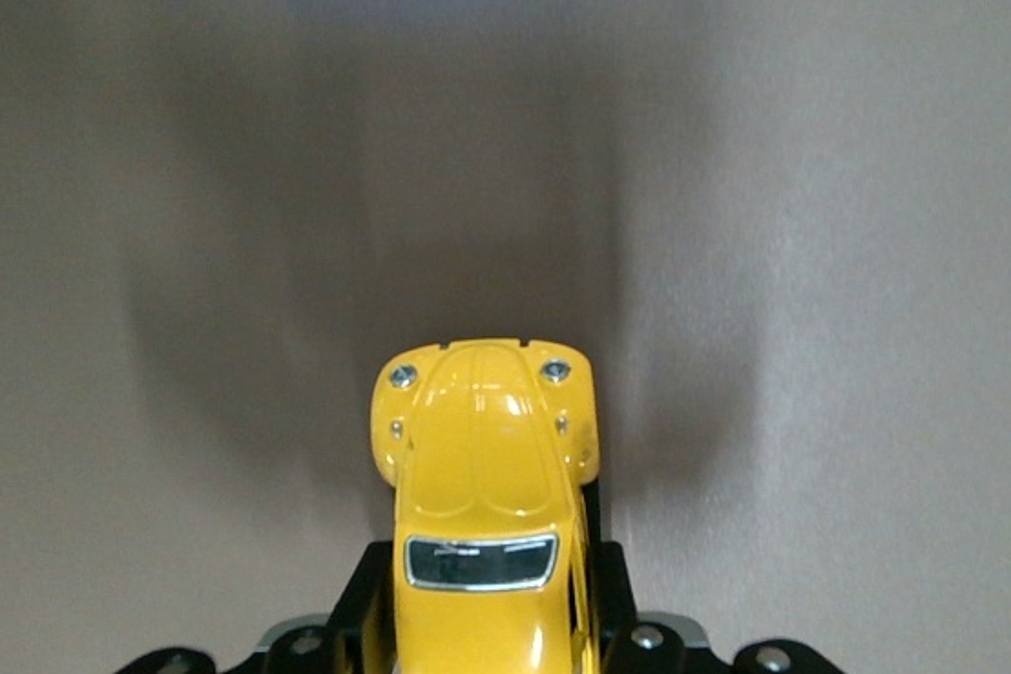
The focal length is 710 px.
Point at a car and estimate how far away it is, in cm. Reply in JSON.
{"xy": [484, 552], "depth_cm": 12.7}
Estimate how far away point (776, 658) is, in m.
0.106
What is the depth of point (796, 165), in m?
0.143
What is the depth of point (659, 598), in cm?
16.4
